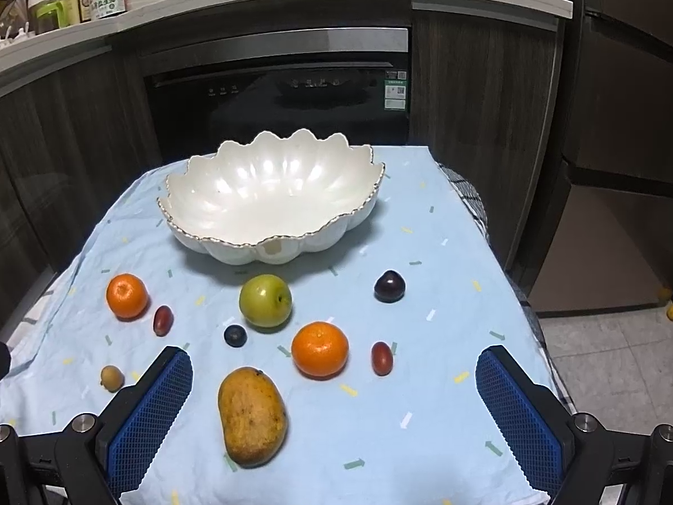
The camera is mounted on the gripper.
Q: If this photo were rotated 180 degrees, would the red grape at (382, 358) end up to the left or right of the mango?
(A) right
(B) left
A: B
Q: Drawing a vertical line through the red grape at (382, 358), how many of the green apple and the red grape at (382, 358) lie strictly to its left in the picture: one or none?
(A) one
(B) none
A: A
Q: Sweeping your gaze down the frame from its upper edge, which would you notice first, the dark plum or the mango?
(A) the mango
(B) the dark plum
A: B
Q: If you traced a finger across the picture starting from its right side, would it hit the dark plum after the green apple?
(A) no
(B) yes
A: A
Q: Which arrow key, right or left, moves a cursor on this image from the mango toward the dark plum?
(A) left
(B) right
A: B
